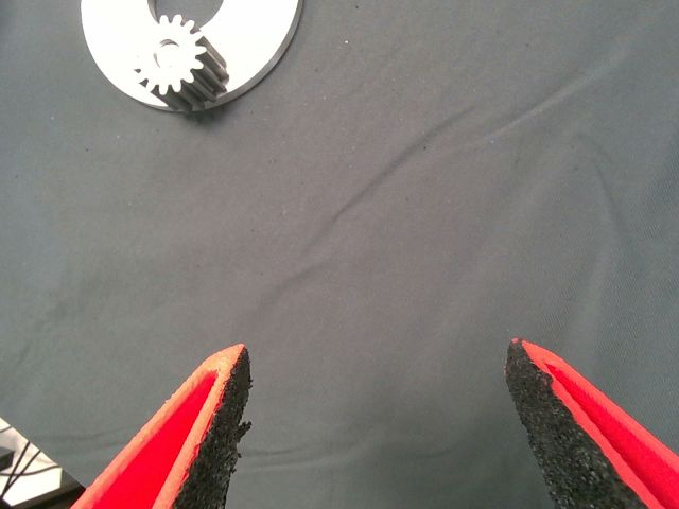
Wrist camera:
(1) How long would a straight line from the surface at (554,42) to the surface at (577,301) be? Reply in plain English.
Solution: 13.4 cm or so.
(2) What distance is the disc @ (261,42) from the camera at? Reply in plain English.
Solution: I'd say 22.5 cm.
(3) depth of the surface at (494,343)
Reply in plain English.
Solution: Estimated at 20.7 cm.
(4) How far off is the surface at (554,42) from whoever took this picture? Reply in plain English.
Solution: Roughly 20.9 cm from the viewpoint.
